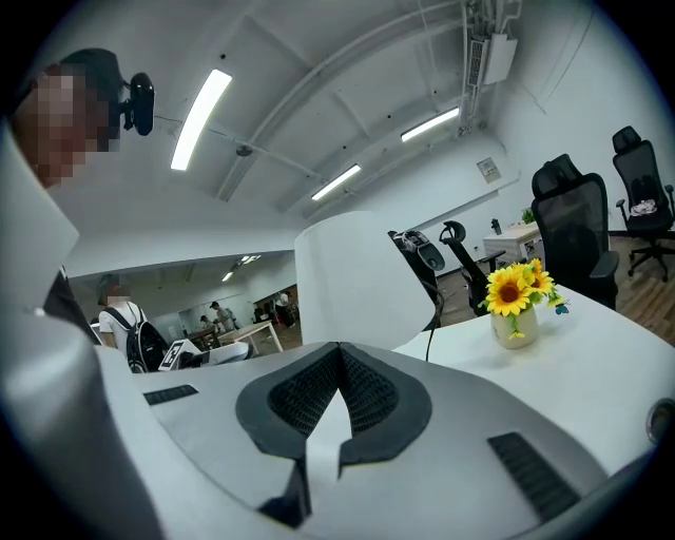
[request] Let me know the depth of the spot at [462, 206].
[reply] It's about 9.7 ft away.
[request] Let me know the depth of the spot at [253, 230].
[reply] It's about 10.9 ft away.
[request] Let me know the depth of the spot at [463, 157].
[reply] It's about 8.7 ft away.
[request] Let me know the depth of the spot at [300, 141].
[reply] It's about 7.9 ft away.
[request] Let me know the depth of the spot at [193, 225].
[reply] It's about 7.6 ft away.
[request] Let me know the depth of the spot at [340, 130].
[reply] It's about 8.0 ft away.
